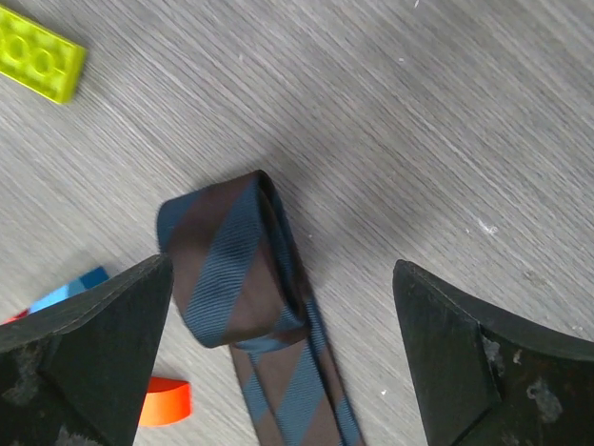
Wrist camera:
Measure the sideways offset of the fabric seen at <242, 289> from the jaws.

left: 1.7 centimetres

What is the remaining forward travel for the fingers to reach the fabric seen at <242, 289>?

0.7 centimetres

